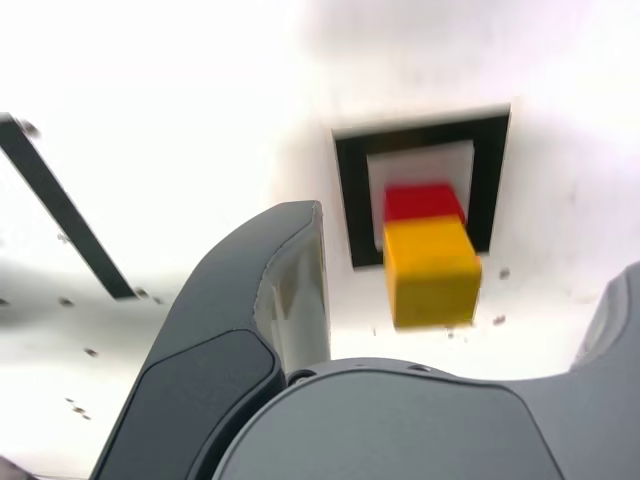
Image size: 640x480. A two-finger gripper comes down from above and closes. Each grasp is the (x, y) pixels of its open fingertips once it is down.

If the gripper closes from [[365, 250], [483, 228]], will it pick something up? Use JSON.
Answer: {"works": true}

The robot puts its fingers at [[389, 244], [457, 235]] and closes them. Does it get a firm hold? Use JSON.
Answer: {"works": false, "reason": "too_narrow"}

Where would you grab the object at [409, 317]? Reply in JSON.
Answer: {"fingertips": [[364, 266], [483, 257]]}

